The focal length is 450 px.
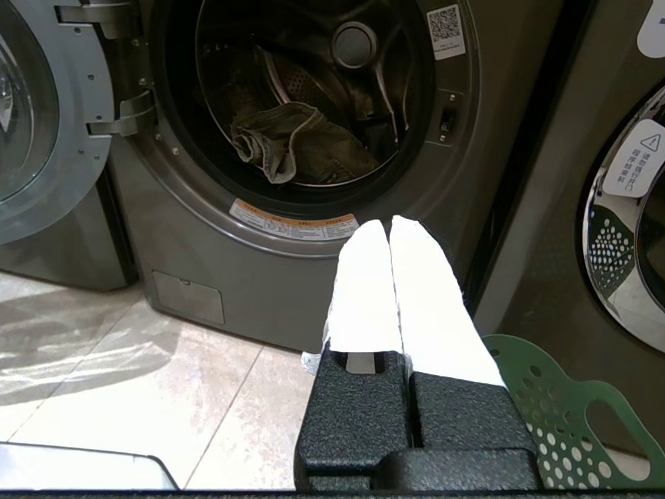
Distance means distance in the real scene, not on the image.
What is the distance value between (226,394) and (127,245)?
16.55 inches

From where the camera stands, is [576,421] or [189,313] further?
[189,313]

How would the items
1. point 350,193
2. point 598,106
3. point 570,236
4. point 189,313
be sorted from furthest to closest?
point 189,313
point 350,193
point 570,236
point 598,106

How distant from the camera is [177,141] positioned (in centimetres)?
78.3

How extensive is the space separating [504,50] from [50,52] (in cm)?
58.9

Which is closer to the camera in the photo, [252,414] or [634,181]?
[634,181]

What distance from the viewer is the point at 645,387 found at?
0.737m

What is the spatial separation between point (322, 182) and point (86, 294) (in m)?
0.664

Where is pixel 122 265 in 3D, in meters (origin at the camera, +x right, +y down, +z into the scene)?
(-0.484, 0.037, 1.059)

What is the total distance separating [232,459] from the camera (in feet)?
2.675

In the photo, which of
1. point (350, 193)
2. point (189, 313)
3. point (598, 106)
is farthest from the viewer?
point (189, 313)

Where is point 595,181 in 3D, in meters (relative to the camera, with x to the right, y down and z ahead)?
(0.341, -0.089, 0.566)

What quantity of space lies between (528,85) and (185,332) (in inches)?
33.21

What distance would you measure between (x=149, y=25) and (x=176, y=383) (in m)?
0.657

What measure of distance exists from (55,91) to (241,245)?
366 mm

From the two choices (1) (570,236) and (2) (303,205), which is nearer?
(1) (570,236)

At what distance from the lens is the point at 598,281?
644 mm

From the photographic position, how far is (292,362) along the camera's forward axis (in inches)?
38.44

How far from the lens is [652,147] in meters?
0.518

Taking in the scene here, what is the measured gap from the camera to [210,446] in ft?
2.727

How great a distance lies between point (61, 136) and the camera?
68.1cm

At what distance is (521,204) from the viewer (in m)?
0.652

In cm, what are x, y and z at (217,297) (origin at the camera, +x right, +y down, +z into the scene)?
(-23.8, 10.0, 94.8)
